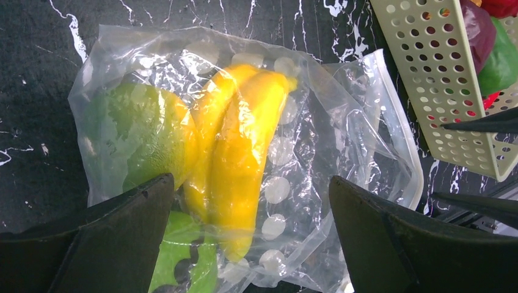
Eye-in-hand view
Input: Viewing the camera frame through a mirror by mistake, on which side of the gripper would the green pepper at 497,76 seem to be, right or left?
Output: left
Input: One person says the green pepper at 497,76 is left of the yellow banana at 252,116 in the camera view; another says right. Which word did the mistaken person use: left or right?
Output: left
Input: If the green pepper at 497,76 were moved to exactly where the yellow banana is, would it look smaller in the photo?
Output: no
